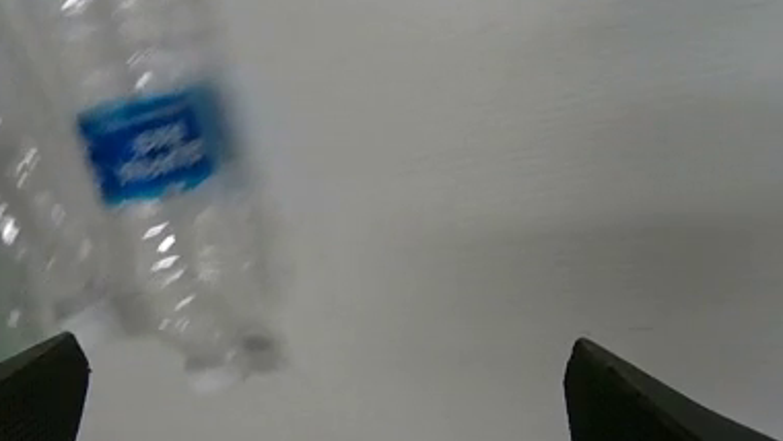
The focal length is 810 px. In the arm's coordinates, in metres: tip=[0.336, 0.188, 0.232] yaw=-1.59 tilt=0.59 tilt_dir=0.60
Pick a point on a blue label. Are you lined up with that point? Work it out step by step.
Blue label: at (153, 147)
Where the gripper would land: (534, 98)
Offset right in the picture ≈ -0.155 m
Offset up in the picture ≈ -0.024 m
Picture right, in the arm's axes = (cos(yaw), sin(yaw)) = (cos(-1.59), sin(-1.59)) = (-0.019, -1.000)
Picture up, in the arm's axes = (-sin(yaw), cos(yaw)) = (1.000, -0.019)
Move = offset right × picture right + offset up × picture up = -0.155 × (-0.019, -1.000) + (-0.024) × (1.000, -0.019) = (-0.021, 0.155) m
Goal = tip + move = (0.336, 0.188) + (-0.021, 0.155) = (0.315, 0.343) m
Distance to move = √((-0.021)² + 0.155²) = 0.156 m
Lined up (within 0.02 m)? 0.156 ≥ 0.02, so no
